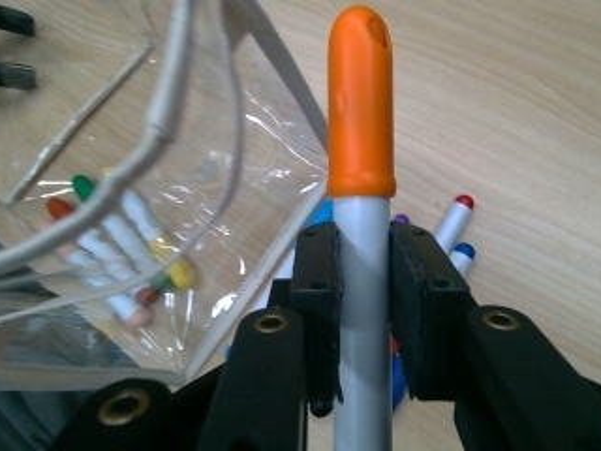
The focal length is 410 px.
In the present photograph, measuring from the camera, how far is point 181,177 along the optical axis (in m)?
0.354

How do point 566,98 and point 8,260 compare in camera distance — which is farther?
point 566,98

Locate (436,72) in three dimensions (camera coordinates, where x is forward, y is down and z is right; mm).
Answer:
(336, -129, 115)

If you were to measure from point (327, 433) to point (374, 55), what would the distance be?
245 mm

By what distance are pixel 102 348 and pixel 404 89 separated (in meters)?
0.316

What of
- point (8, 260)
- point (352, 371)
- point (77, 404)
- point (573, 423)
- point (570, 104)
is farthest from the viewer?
point (77, 404)

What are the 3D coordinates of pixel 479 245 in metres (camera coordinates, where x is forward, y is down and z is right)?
(0.284, 0.014, 0.129)

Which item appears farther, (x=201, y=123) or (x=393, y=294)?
(x=201, y=123)

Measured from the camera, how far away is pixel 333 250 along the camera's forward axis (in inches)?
3.63

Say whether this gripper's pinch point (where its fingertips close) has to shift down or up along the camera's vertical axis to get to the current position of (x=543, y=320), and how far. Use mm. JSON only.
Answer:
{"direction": "down", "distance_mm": 57}

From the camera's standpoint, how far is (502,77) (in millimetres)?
321

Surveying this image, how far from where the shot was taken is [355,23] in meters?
0.100

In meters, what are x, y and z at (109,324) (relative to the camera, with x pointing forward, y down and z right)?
(0.323, 0.076, -0.146)

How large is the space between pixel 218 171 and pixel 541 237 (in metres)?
0.255

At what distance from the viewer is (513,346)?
0.062m

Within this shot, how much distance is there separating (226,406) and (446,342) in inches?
1.68

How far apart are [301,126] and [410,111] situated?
91mm

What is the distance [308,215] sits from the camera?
0.312m

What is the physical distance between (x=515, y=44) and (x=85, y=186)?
0.380m

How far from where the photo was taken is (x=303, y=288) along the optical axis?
0.077m

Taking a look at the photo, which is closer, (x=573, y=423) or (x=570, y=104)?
(x=573, y=423)

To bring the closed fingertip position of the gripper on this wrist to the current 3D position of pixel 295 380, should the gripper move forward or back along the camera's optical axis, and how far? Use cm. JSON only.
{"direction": "back", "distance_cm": 5.3}

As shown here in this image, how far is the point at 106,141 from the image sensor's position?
0.384m

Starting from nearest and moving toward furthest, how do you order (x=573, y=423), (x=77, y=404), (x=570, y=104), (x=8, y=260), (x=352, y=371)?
(x=573, y=423) → (x=352, y=371) → (x=8, y=260) → (x=570, y=104) → (x=77, y=404)

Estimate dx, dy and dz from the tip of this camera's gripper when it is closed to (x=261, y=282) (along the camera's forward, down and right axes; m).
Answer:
(0.192, 0.036, -0.044)

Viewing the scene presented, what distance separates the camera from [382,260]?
0.101 meters

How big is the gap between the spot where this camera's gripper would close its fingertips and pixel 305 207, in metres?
0.204
